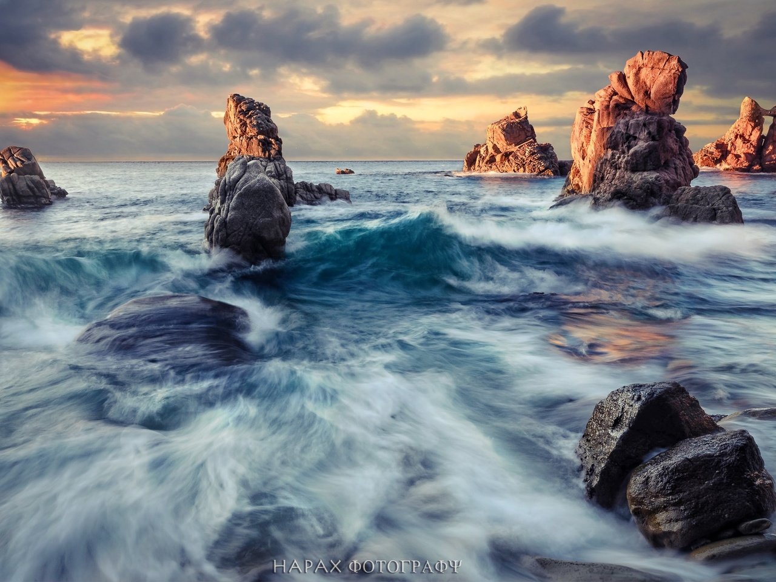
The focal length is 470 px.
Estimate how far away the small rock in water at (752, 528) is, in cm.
292.2
